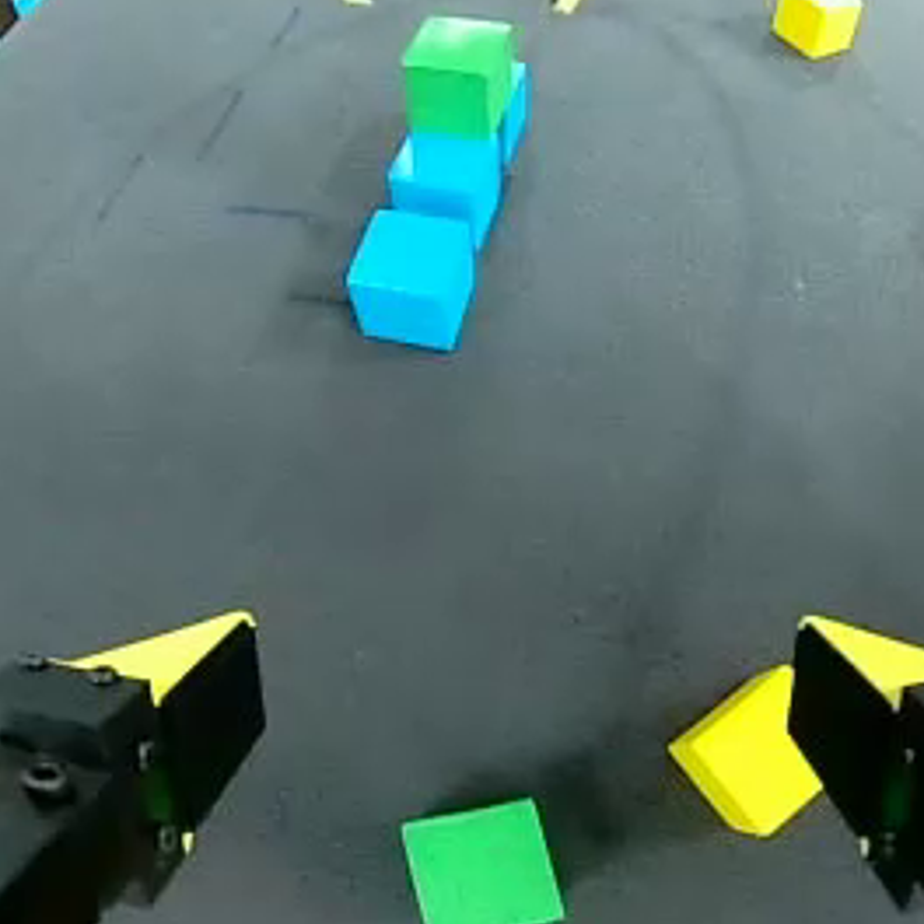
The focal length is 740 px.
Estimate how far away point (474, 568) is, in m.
0.198
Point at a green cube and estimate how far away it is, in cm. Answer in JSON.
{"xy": [477, 866], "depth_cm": 13.2}
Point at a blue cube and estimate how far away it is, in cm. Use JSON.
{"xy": [407, 271], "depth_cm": 21.5}
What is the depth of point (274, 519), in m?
0.204
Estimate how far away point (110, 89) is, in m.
0.316
